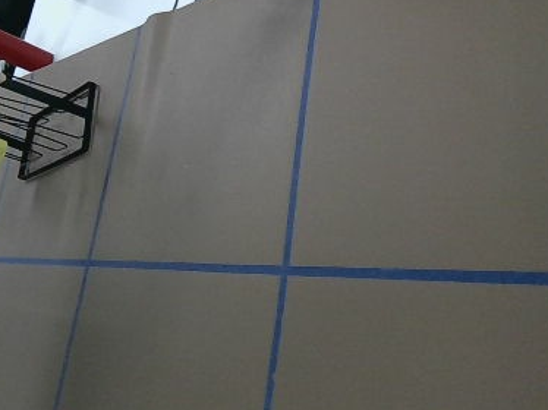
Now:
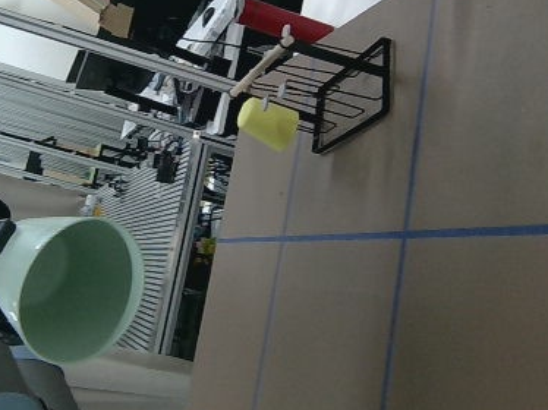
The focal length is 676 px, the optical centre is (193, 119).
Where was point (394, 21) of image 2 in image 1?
[100, 68]
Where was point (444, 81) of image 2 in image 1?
[133, 131]
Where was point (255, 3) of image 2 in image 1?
out of view
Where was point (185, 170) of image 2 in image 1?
out of view
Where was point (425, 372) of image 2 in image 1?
[91, 385]
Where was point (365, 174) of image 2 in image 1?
[62, 205]
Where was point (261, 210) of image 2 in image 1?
out of view
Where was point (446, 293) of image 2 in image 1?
[114, 316]
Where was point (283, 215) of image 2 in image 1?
out of view
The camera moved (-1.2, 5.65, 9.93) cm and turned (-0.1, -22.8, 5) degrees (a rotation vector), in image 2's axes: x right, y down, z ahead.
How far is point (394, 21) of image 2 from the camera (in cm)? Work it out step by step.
Match in image 1: (100, 68)
Lens distortion: small
Corrected for the turn = (100, 68) rotated by (0.1, 22.8, -5) degrees = (369, 62)
Shift in y = 62 − 21 = 41 px
Pixels from centre = 62 − 119 = -57 px
Depth = (focal length × move down − pixels from centre × move ahead) / shift = (676 × 5.65 − (-57) × 9.93) / 41 = (3819.4 − (-566.01)) / 41 = 4385.41 / 41 = 107.0 cm
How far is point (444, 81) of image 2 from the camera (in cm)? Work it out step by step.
Match in image 1: (133, 131)
Lens distortion: small
Corrected for the turn = (133, 131) rotated by (0.1, 22.8, -5) degrees = (410, 124)
Shift in y = 124 − 81 = 43 px
Pixels from centre = 124 − 119 = 5 px
Depth = (focal length × move down − pixels from centre × move ahead) / shift = (676 × 5.65 − 5 × 9.93) / 43 = (3819.4 − 49.65) / 43 = 3769.75 / 43 = 87.7 cm
